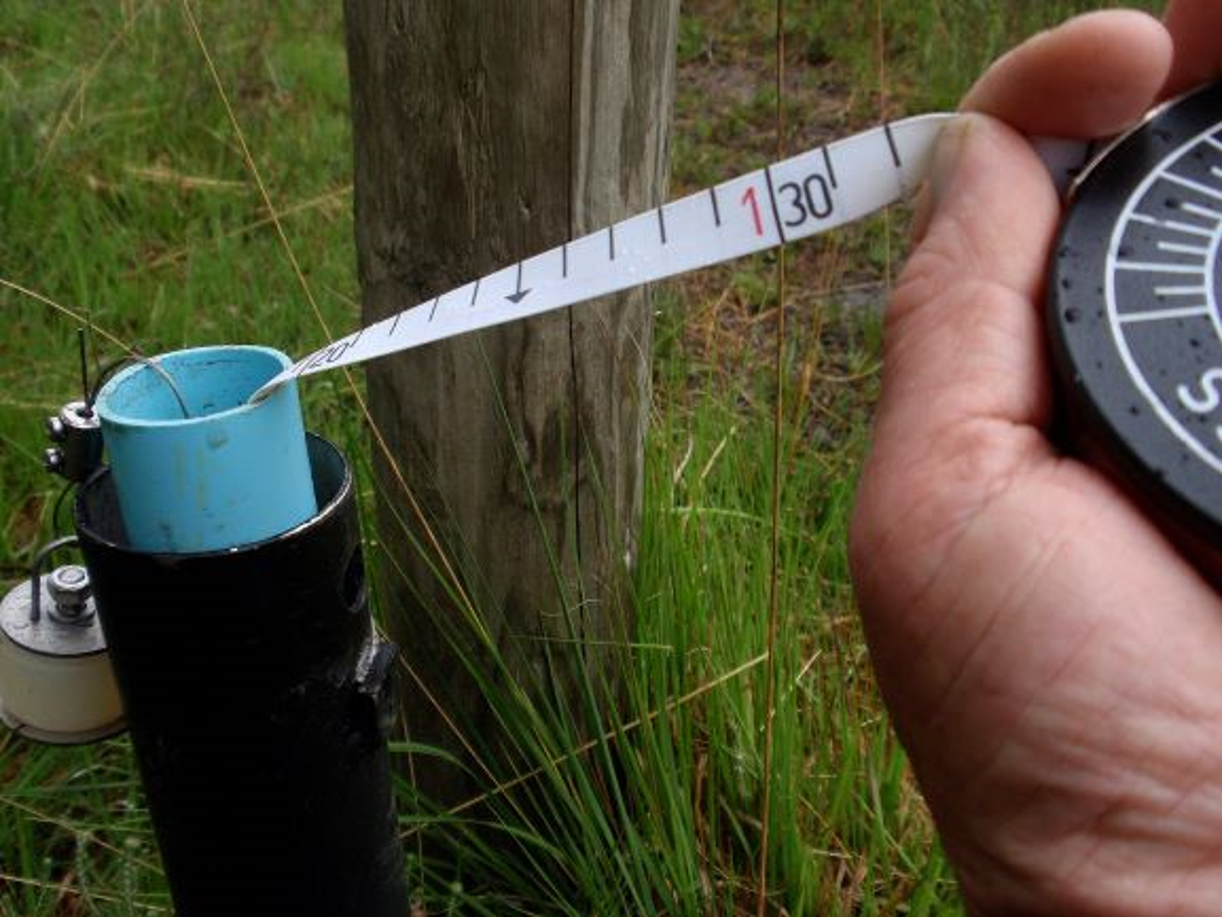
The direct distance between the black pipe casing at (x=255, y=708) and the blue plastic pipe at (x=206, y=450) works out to 81 millimeters.
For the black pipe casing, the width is 76 millimeters.
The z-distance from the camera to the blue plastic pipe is 526 millimeters.
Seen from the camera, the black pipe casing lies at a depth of 563 millimeters.
